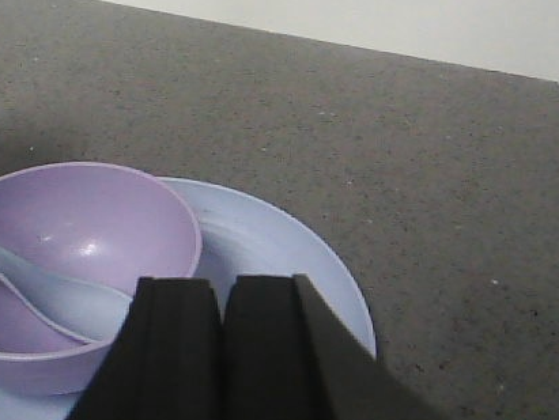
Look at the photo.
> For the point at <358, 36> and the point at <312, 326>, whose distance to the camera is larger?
the point at <358, 36>
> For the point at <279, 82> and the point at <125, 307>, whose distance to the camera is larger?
the point at <279, 82>
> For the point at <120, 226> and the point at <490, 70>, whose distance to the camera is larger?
the point at <490, 70>
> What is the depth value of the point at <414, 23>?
about 25.1 inches
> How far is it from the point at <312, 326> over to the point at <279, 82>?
about 20.2 inches
